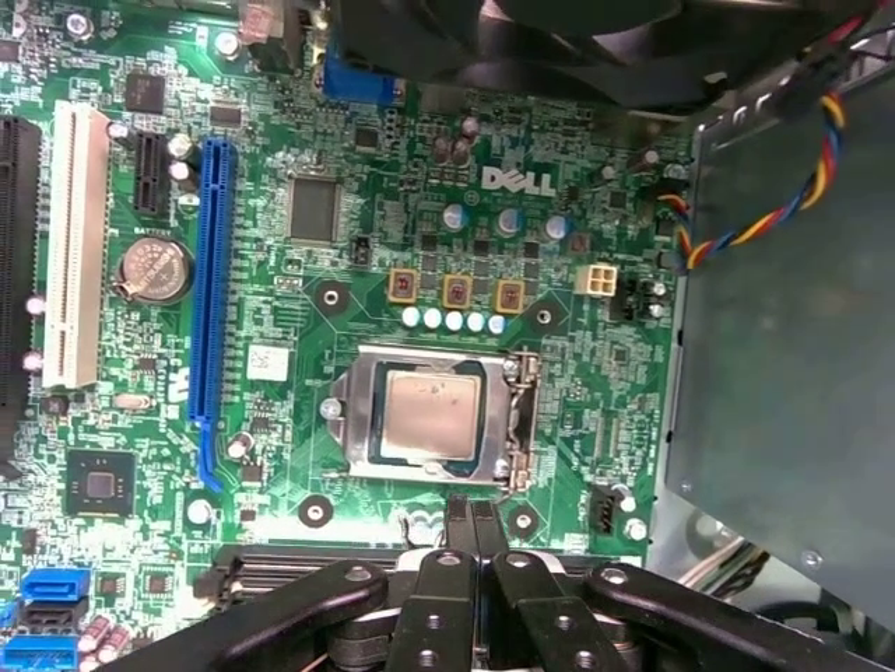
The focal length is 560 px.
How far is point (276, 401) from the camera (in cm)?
19.2
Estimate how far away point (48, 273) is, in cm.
16.6
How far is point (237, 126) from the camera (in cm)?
18.4
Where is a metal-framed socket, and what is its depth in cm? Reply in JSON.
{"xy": [367, 457], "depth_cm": 19.2}
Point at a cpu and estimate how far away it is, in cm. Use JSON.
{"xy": [430, 413], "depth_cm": 19.1}
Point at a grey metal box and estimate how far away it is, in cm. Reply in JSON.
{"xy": [783, 321], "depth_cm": 16.3}
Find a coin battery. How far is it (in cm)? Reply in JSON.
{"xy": [151, 266], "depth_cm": 17.8}
